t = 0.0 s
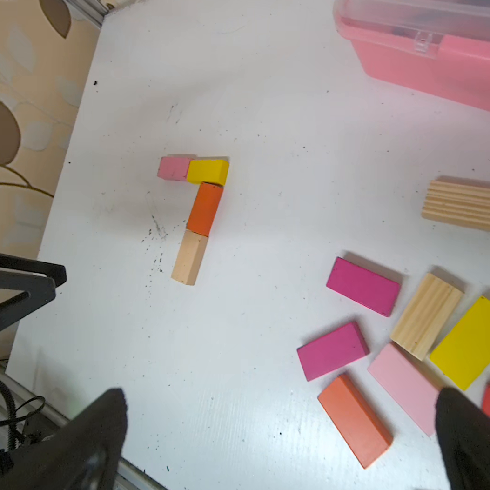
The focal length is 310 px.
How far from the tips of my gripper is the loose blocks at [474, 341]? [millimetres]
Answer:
roughly 199 millimeters
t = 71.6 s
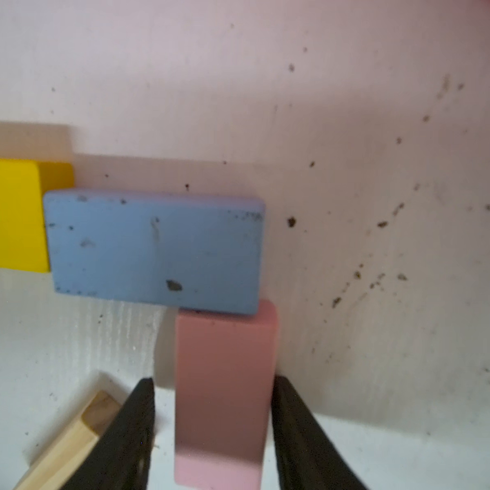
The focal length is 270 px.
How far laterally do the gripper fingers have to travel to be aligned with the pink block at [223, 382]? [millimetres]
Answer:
4 millimeters right
